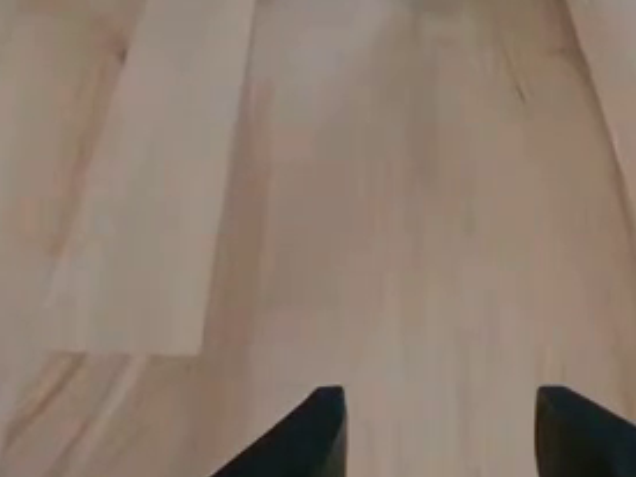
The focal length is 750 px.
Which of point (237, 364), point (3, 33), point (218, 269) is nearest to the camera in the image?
point (237, 364)

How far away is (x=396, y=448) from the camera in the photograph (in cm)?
19.3

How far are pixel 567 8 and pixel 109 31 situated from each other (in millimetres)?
196

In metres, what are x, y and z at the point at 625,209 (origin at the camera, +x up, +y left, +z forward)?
(0.010, -0.106, 0.251)

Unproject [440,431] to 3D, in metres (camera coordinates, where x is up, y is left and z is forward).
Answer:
(-0.052, -0.033, 0.196)

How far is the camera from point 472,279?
0.230 m

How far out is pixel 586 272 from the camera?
0.764 ft

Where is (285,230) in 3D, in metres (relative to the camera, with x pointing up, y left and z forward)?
(0.002, 0.010, 0.243)

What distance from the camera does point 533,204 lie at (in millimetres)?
252

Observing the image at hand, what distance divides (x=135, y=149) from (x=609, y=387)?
0.174 m

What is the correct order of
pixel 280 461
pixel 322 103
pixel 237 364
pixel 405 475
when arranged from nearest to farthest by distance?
1. pixel 280 461
2. pixel 405 475
3. pixel 237 364
4. pixel 322 103

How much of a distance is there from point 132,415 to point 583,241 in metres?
0.149

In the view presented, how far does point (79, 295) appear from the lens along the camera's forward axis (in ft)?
0.739

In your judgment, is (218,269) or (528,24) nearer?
(218,269)

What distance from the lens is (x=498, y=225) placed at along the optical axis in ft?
0.805

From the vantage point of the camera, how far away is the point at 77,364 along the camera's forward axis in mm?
210

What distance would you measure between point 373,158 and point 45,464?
5.64 inches

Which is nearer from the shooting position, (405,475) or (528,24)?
(405,475)

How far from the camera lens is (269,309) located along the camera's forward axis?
0.223 meters

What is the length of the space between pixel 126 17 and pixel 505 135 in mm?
162

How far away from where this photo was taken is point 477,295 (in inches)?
8.91

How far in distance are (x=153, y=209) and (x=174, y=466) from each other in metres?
0.090

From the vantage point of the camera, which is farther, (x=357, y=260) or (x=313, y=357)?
(x=357, y=260)
